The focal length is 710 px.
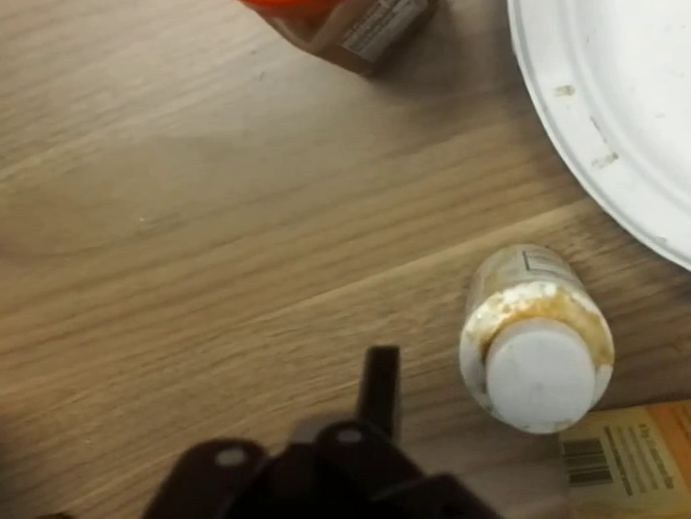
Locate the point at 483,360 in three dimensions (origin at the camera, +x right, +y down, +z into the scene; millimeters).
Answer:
(35, 25, 176)

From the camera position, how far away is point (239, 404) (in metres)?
0.290

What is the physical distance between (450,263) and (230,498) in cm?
17.1

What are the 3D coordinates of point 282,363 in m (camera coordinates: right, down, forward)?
(-0.024, 0.041, 0.283)

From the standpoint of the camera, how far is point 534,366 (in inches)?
6.42

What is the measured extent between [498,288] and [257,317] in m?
0.121

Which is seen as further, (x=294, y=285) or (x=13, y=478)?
(x=13, y=478)

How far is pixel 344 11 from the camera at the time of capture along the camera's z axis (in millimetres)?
170

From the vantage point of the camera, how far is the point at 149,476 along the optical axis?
1.000 ft

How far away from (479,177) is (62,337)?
0.180m

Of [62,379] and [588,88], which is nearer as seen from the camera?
[588,88]

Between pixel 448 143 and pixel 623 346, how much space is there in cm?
9.8

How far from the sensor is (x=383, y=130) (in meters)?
0.259

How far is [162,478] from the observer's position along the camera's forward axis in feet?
0.996

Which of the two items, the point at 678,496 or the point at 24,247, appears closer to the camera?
the point at 678,496

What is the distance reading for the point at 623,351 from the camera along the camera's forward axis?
25.3 centimetres

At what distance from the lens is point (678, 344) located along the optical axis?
248 mm

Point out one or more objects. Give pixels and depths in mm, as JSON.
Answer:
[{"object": "printed yellow cardboard carton", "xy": [654, 469], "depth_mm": 205}, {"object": "round white cap", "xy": [537, 342], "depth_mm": 162}]
